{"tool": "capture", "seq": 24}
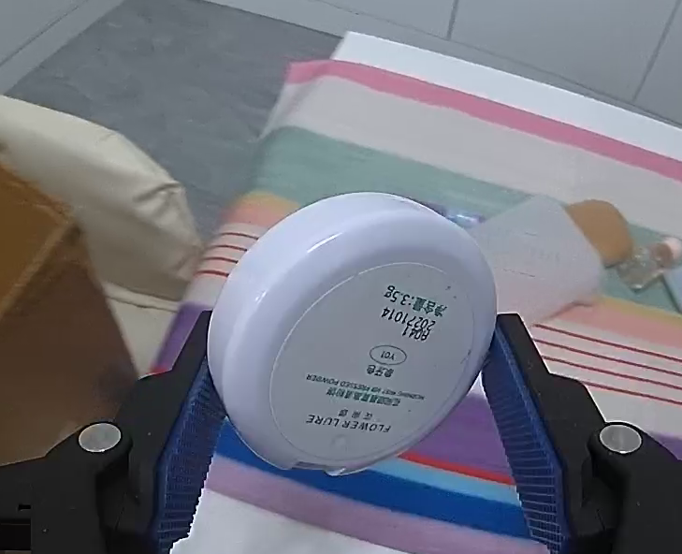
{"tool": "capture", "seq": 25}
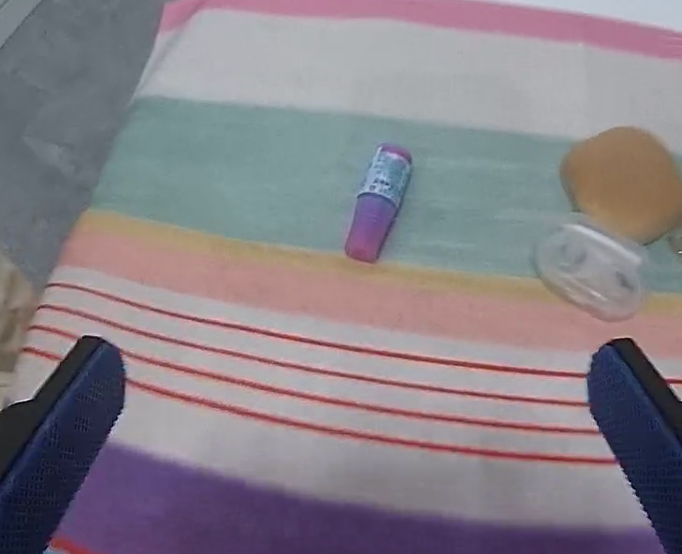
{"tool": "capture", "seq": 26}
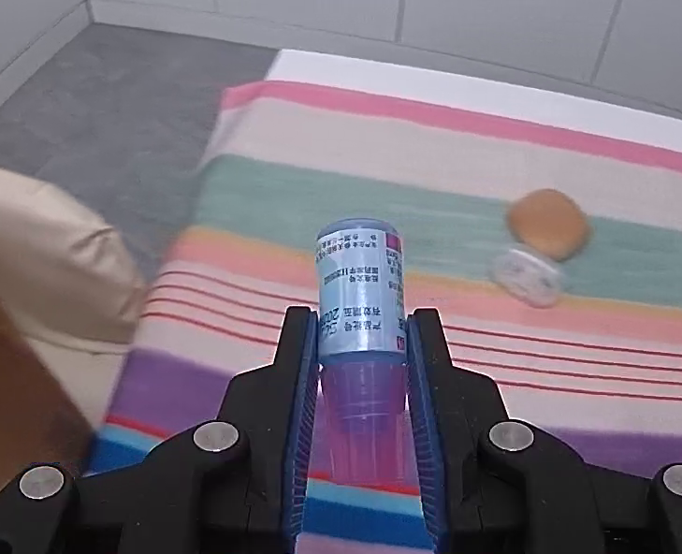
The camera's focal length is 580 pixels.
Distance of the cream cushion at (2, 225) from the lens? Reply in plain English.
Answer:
I'd say 349 mm.
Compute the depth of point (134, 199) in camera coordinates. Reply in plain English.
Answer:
It's about 1053 mm away.
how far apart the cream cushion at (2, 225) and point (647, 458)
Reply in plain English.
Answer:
460 mm or so.
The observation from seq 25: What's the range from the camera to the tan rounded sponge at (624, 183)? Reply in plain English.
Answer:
It's about 247 mm away.
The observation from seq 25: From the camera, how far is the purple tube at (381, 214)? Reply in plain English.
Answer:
Estimated at 256 mm.
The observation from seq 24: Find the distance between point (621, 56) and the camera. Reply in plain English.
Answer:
1101 mm, roughly.
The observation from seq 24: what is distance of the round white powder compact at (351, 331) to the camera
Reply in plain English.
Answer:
Its depth is about 94 mm.
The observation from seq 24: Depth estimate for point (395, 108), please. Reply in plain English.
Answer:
511 mm or so.
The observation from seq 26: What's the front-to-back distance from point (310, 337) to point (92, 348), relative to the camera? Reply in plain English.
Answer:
296 mm more distance.
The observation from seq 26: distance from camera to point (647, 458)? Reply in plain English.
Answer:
It's about 329 mm away.
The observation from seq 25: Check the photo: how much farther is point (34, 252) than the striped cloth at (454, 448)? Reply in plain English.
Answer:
Looks like 616 mm.
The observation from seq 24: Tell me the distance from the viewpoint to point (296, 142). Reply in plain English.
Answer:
473 mm, roughly.
